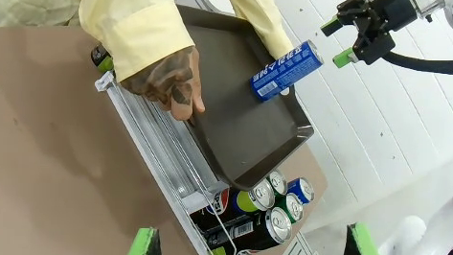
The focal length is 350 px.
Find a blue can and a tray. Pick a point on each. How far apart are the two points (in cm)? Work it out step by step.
Blue can: at (303, 59), depth ~ 56.4 cm
Tray: at (245, 135), depth ~ 54.6 cm
Gap in the image plane ~ 16.3 cm
Depth gap = 56.4 - 54.6 = 1.8 cm
Total distance = sqrt(gap in the image plane**2 + depth gap**2) = sqrt(16.3**2 + 1.8**2) = 16.4 cm
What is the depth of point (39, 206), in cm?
39.9
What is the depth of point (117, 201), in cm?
48.9
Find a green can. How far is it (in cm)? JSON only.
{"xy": [290, 203], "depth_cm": 55.0}
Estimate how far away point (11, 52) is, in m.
0.47
